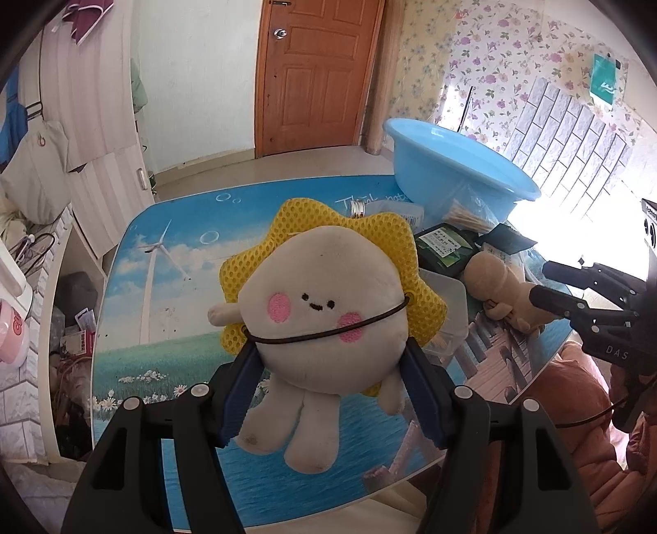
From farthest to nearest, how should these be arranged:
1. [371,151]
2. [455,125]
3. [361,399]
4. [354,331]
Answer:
[371,151]
[455,125]
[361,399]
[354,331]

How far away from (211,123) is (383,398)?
162.7cm

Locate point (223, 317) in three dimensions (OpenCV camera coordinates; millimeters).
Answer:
(-51, 21, 113)

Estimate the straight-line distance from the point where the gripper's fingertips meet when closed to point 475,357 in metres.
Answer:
0.135

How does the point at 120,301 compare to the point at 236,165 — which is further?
the point at 236,165

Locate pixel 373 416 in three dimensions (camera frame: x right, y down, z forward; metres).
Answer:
(0.028, 0.091, 0.143)

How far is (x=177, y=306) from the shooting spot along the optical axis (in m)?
0.180

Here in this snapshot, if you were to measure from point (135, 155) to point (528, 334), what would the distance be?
1.132 m

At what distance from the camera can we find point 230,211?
0.271 m

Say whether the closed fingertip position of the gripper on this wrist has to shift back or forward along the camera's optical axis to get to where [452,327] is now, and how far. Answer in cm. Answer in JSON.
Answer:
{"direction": "forward", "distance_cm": 3.2}

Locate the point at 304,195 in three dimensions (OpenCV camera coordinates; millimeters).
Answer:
(-33, -102, 311)

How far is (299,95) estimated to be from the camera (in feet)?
4.419

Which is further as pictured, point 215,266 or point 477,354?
point 215,266

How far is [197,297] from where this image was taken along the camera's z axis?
0.188 metres

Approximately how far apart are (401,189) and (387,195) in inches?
0.98

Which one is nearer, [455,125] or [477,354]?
[477,354]

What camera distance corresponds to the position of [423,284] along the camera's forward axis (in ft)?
0.391

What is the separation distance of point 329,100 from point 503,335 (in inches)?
72.30

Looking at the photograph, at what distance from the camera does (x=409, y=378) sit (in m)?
0.095

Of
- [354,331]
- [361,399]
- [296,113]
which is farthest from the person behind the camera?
[296,113]

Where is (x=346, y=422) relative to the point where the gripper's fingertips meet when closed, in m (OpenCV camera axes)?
(0.010, 0.058, 0.009)

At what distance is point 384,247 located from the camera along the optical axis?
116mm

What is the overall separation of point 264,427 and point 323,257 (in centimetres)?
7.7

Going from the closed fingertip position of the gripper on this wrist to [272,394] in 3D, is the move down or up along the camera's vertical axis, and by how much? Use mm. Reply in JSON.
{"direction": "down", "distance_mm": 18}

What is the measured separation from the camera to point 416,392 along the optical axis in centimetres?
8.7

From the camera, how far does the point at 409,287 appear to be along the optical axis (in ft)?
0.384

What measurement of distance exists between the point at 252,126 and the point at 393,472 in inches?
67.89
